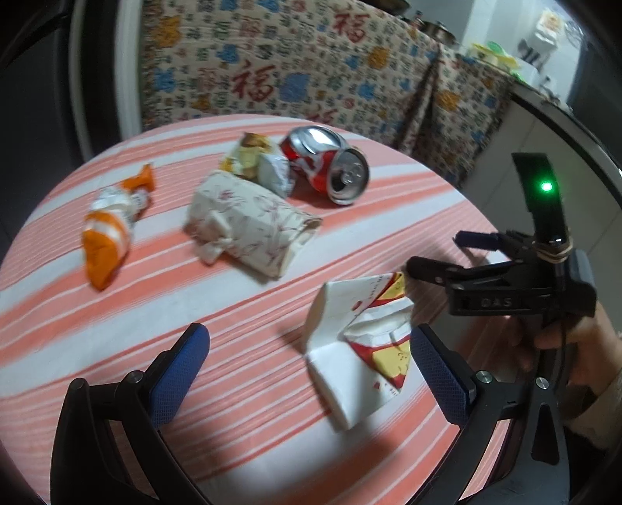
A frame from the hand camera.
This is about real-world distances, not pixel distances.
The vector from the point at (207,372) to the point at (159,309) has a length of 2 inches.
Along the camera's viewing axis, the point at (175,385) is 3 inches out.
The picture puts the point at (159,309) at a depth of 5 inches.
A straight line from the point at (234,171) to the point at (175,385) would be 6 inches long.
The distance from the camera to the point at (181,254) is 6 inches.
Between the point at (511,303) and the point at (234,171), the object deeper in the scene is the point at (234,171).
